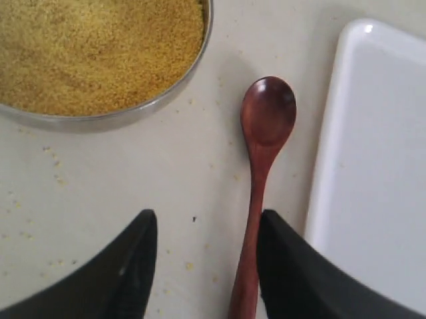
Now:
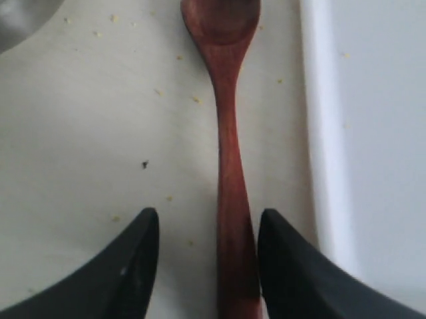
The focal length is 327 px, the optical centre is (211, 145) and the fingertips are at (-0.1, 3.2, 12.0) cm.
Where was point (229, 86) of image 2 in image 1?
[262, 178]
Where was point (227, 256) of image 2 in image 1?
[240, 299]
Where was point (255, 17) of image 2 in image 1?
[289, 130]
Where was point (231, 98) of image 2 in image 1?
[262, 187]
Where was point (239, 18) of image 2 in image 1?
[278, 129]
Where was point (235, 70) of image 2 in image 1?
[268, 166]
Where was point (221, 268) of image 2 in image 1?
[232, 306]
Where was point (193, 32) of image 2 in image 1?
[245, 129]
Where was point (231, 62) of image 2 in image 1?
[267, 160]
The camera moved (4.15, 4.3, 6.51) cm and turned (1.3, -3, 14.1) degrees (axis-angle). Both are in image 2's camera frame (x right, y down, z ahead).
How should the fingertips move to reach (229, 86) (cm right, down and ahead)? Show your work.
Same point in image 1: (262, 178)
Lens distortion: small
Corrected for the turn = (262, 178) rotated by (-1.3, 3, -14.1) degrees = (287, 170)
Parallax in y = 170 - 86 = 84 px
Pixels from centre = 170 - 145 = 25 px
Depth = (focal length · move down - pixels from centre · move ahead) / parallax = (327 · 4.3 - 25 · 6.51) / 84 = (1406.1 - 162.75) / 84 = 1243.35 / 84 = 14.8 cm
Right of the camera = (x - centre x) · depth / focal length = (229 - 211) · 14.8 / 327 = 0.8 cm
Down from the camera = (y - centre y) · depth / focal length = (86 - 145) · 14.8 / 327 = -2.7 cm
Offset = (right, down, depth) - fingertips = (0.8, -2.7, 14.8) - (-0.1, 3.2, 12.0) = (0.9, -5.9, 2.8) cm
Would closing now pinch that exact spot? no
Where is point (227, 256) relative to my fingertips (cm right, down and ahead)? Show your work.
Same point in image 1: (240, 299)
Lens distortion: small
Corrected for the turn = (240, 299) rotated by (-1.3, 3, -14.1) degrees = (296, 295)
Parallax in x = 296 - 227 = 69 px
Pixels from centre = 296 - 211 = 85 px
Depth = (focal length · move right - pixels from centre · move ahead) / parallax = (327 · 4.15 - 85 · 6.51) / 69 = (1357.05 - 553.35) / 69 = 803.7 / 69 = 11.6 cm
Right of the camera = (x - centre x) · depth / focal length = (227 - 211) · 11.6 / 327 = 0.6 cm
Down from the camera = (y - centre y) · depth / focal length = (256 - 145) · 11.6 / 327 = 3.9 cm
Offset = (right, down, depth) - fingertips = (0.6, 3.9, 11.6) - (-0.1, 3.2, 12.0) = (0.7, 0.7, -0.4) cm
Would closing now pinch that exact spot? yes
